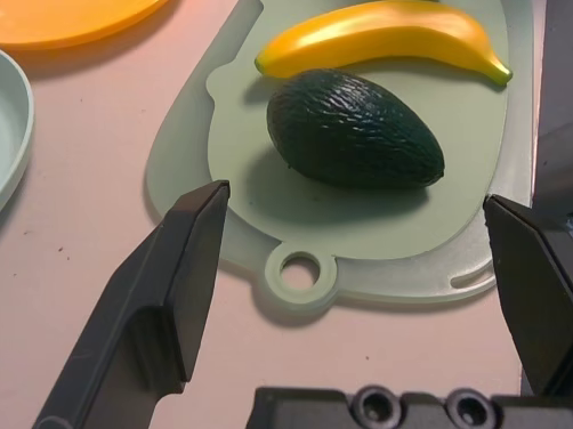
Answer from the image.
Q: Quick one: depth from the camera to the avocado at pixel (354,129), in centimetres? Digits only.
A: 20.7
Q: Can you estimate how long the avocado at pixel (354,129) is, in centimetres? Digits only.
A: 9.3
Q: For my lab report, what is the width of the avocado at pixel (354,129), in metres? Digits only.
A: 0.053
